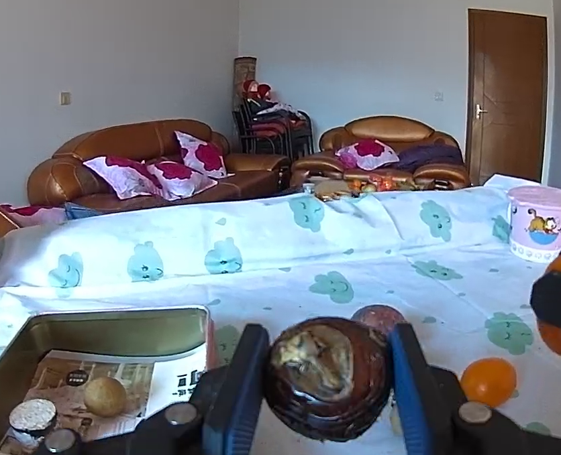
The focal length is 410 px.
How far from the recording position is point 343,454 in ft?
0.678

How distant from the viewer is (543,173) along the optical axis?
374.9 centimetres

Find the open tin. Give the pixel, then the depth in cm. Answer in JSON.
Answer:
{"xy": [72, 417], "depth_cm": 23.0}

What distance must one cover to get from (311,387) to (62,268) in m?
0.422

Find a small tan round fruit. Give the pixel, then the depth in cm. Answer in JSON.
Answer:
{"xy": [105, 395], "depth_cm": 23.1}

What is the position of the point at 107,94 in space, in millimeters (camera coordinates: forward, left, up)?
(2816, 1338, 997)

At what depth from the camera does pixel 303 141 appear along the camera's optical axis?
4.213 meters

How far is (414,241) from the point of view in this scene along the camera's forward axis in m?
0.511

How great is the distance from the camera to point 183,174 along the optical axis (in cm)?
267.5

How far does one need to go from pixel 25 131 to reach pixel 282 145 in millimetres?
2478

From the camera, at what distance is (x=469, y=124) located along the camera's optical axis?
391.0 centimetres

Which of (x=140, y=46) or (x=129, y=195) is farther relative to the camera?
(x=140, y=46)

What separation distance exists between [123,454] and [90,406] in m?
0.192

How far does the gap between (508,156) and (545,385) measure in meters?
4.328

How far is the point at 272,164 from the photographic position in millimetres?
3567

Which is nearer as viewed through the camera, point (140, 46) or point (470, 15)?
point (140, 46)

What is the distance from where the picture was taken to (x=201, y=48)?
3.866 meters

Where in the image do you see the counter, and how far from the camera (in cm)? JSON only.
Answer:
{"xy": [273, 256], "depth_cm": 48.0}

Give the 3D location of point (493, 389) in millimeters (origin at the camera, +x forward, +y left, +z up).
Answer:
(218, -131, -103)

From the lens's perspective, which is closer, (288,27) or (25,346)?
(25,346)
